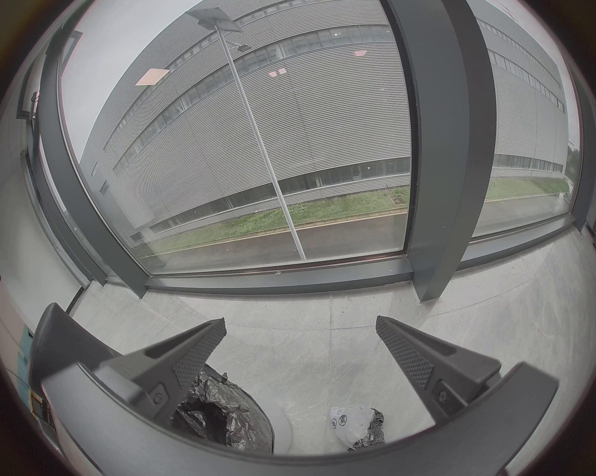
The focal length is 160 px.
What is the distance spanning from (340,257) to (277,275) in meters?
0.223

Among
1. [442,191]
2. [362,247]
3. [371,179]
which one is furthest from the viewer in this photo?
[362,247]

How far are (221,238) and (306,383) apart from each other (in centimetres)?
51.8

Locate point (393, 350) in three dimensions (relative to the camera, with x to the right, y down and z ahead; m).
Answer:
(0.053, 0.062, 0.070)

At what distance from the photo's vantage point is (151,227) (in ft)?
1.882

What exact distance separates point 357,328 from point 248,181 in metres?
0.492

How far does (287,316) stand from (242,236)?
299 millimetres

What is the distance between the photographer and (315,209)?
0.437m

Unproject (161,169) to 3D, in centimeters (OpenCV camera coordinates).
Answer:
(-43.2, -22.4, 40.1)

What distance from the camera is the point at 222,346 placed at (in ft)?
1.455

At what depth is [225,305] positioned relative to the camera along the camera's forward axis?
1.871ft

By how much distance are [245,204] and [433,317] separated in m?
0.617

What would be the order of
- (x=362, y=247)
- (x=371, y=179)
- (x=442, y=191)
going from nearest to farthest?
1. (x=442, y=191)
2. (x=371, y=179)
3. (x=362, y=247)

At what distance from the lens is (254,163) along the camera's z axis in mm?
377

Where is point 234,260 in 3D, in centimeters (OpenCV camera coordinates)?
(-24.3, 8.5, 60.8)

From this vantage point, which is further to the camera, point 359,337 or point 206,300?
point 206,300

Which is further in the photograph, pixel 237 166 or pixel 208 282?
pixel 208 282

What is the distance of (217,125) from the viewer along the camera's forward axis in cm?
32.1

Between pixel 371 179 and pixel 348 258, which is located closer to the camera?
pixel 371 179

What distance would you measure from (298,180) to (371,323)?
42.5cm

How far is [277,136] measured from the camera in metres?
0.331

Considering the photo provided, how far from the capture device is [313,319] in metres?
0.447

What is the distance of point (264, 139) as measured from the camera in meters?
0.337
